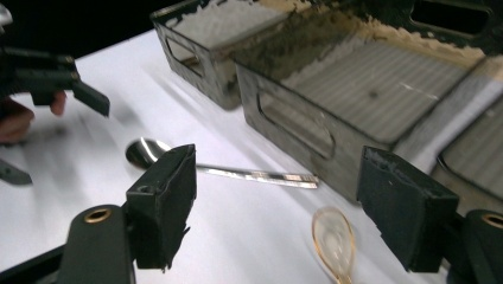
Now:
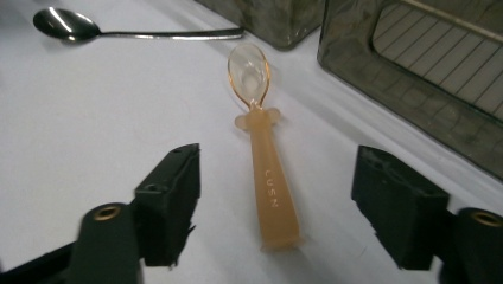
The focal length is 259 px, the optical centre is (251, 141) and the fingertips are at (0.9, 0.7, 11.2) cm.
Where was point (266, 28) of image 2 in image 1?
[340, 180]
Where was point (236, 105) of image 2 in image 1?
[321, 270]
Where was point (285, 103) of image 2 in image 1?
[368, 270]
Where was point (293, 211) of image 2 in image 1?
out of view
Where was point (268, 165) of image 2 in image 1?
out of view
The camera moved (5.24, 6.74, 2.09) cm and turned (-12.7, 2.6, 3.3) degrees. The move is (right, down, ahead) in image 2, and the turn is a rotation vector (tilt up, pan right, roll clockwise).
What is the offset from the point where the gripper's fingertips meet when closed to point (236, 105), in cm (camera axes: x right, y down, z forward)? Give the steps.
Same point in image 1: (321, 270)
Lens distortion: small
Without the rotation = (321, 270) rotated by (12.7, -2.6, -3.3) degrees = (309, 200)
Disparity in y = 200 − 105 = 95 px
Pixels from centre = 200 − 141 = 59 px
Depth = (focal length × move down − pixels from centre × move ahead) ÷ disparity = (259 × 6.74 − 59 × 2.09) ÷ 95 = (1745.66 − 123.31) ÷ 95 = 1622.35 ÷ 95 = 17.1 cm
Right of the camera = (x − centre x) × depth ÷ focal length = (236 − 251) × 17.1 ÷ 259 = -1.0 cm
Down from the camera = (y − centre y) × depth ÷ focal length = (105 − 141) × 17.1 ÷ 259 = -2.4 cm
From the fingertips = (right, down, depth) − fingertips = (-1.0, -2.4, 17.1) − (0.9, 0.7, 11.2) = (-1.9, -3.1, 5.9) cm
Between the fingers? no
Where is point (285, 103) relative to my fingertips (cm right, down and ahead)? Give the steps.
Same point in image 1: (368, 270)
Lens distortion: small
Without the rotation = (368, 270) rotated by (12.7, -2.6, -3.3) degrees = (351, 197)
Disparity in y = 197 − 103 = 94 px
Pixels from centre = 197 − 141 = 56 px
Depth = (focal length × move down − pixels from centre × move ahead) ÷ disparity = (259 × 6.74 − 56 × 2.09) ÷ 94 = (1745.66 − 117.04) ÷ 94 = 1628.62 ÷ 94 = 17.3 cm
Right of the camera = (x − centre x) × depth ÷ focal length = (285 − 251) × 17.3 ÷ 259 = 2.3 cm
Down from the camera = (y − centre y) × depth ÷ focal length = (103 − 141) × 17.3 ÷ 259 = -2.5 cm
From the fingertips = (right, down, depth) − fingertips = (2.3, -2.5, 17.3) − (0.9, 0.7, 11.2) = (1.4, -3.2, 6.1) cm
Between the fingers? no
